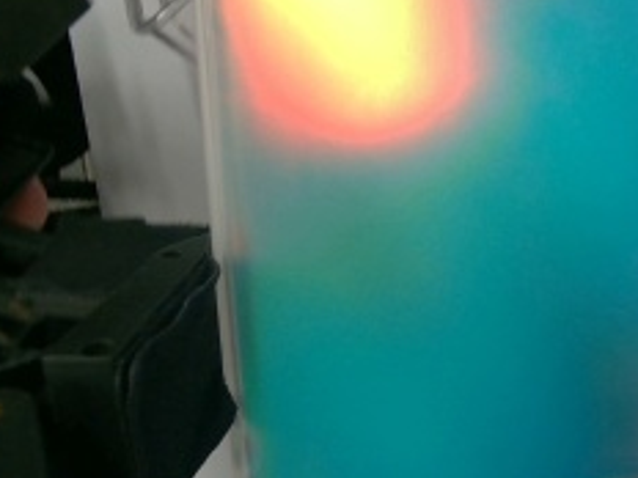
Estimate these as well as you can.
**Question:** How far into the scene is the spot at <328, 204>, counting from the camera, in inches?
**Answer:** 3.0

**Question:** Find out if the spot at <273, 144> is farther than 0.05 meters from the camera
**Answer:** Yes.

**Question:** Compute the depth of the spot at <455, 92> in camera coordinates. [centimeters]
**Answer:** 7.3

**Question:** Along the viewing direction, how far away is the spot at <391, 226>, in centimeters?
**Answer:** 7.5

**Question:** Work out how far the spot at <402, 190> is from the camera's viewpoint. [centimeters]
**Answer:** 7.5

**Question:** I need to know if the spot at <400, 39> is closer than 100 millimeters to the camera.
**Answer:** Yes.

